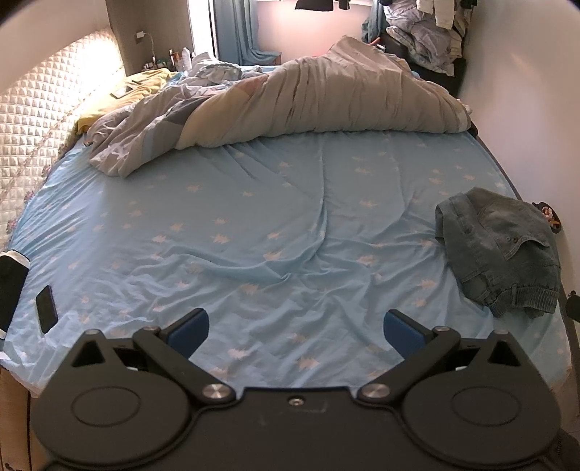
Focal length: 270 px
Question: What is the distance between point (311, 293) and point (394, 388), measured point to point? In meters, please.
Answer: 0.467

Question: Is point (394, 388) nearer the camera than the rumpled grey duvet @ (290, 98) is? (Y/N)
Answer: Y.

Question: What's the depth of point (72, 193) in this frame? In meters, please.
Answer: 0.709

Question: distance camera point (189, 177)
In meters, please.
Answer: 0.717

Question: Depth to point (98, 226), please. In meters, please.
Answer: 0.624

